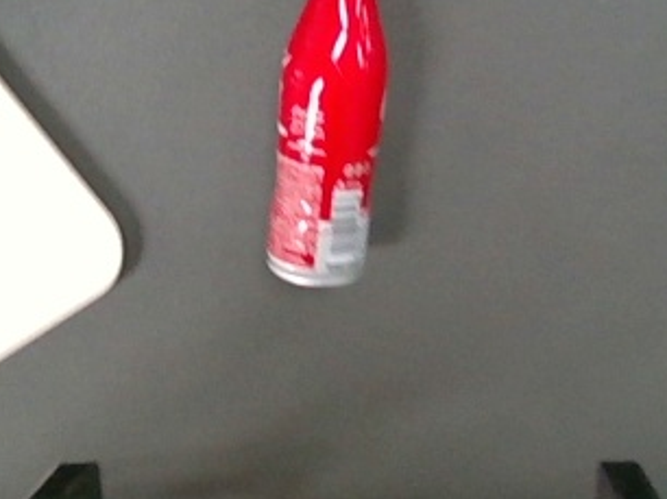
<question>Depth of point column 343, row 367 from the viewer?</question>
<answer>~492 mm</answer>
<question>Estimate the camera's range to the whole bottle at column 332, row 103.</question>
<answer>~390 mm</answer>
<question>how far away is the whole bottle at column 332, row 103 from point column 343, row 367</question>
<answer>~170 mm</answer>
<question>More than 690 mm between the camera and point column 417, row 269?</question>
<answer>No</answer>
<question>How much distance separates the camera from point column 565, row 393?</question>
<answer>~488 mm</answer>
